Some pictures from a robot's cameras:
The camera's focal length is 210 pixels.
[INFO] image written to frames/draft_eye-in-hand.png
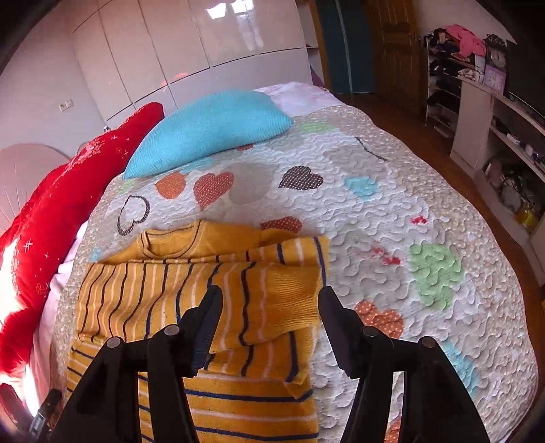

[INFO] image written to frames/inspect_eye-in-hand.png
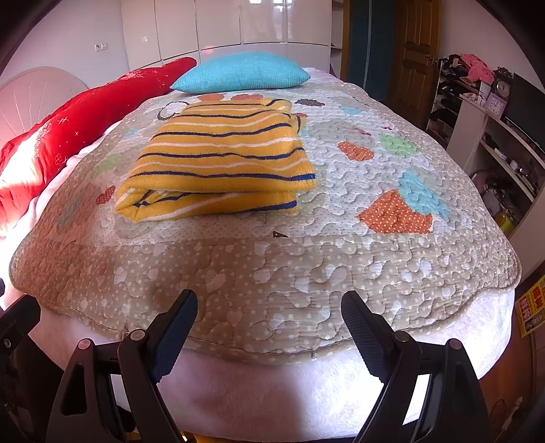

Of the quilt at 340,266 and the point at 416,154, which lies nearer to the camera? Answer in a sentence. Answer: The quilt at 340,266 is in front.
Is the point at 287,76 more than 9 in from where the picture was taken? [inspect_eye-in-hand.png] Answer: yes
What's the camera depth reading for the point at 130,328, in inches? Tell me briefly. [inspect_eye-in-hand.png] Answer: Approximately 5.1 in.
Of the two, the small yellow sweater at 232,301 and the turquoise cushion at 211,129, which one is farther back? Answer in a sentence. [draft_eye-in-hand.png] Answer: That's the turquoise cushion.
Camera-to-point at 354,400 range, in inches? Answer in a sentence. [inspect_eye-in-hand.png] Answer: It's 4.1 in away.
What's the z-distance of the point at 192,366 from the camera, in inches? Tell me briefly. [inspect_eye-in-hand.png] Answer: Looks like 4.8 in.
